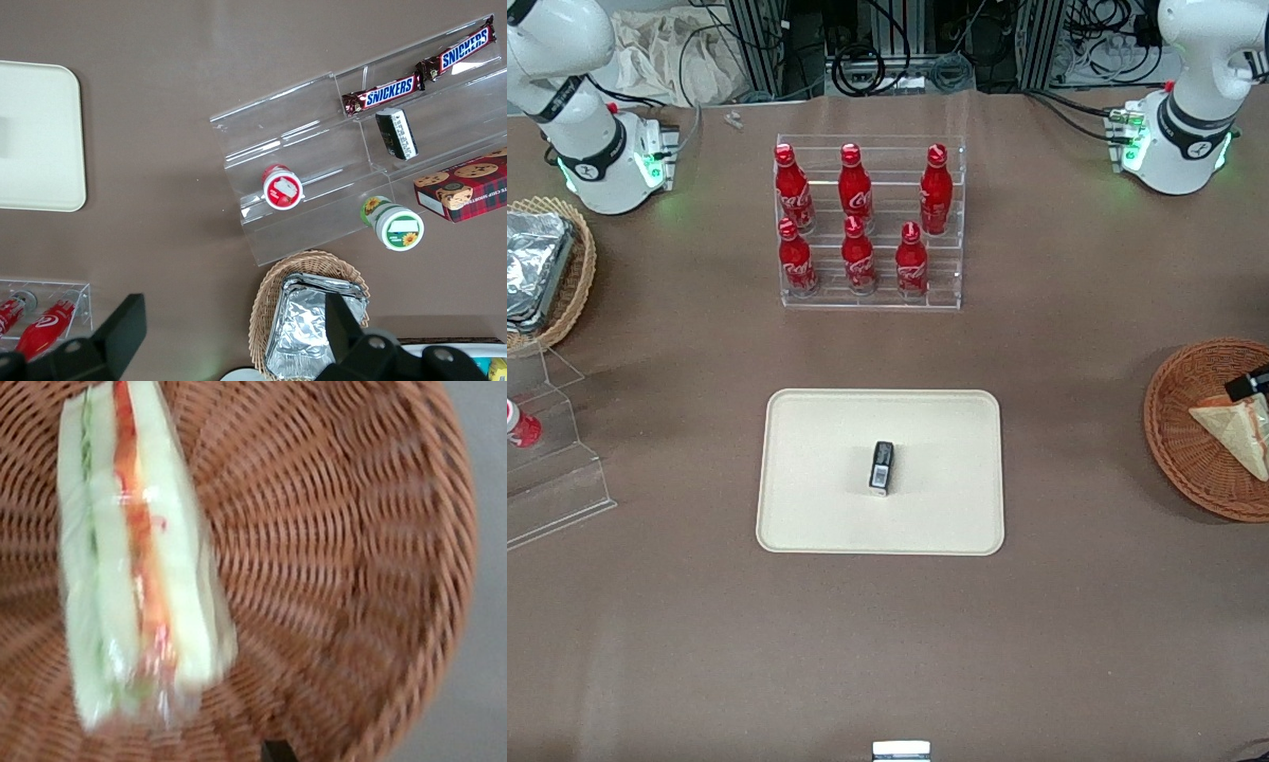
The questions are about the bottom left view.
- the spot at pixel (163, 586) z distance from camera: 7.1 inches
- the spot at pixel (334, 390) z distance from camera: 10.4 inches
- the spot at pixel (226, 418) z distance from camera: 10.8 inches
- the spot at pixel (13, 593) z distance from camera: 11.2 inches
- the spot at pixel (143, 426) z distance from camera: 7.9 inches
- the spot at pixel (70, 739) z distance from camera: 11.6 inches
